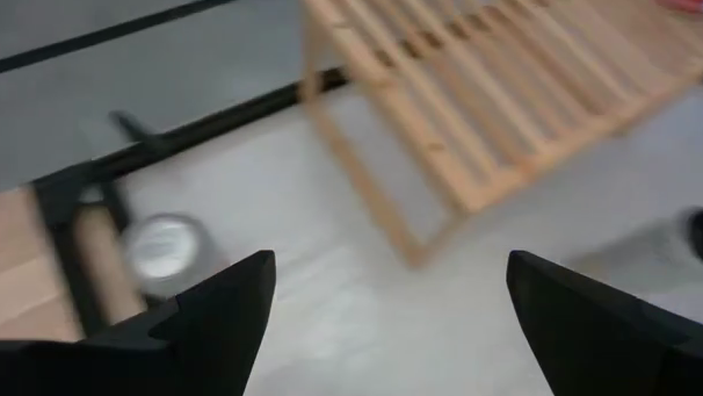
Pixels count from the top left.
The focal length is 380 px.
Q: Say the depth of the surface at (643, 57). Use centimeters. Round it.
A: 35
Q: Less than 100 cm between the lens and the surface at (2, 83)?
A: no
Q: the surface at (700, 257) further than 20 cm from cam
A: yes
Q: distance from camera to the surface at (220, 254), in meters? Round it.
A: 0.39
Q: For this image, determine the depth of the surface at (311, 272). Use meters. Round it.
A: 0.40
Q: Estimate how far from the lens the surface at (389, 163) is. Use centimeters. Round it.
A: 46
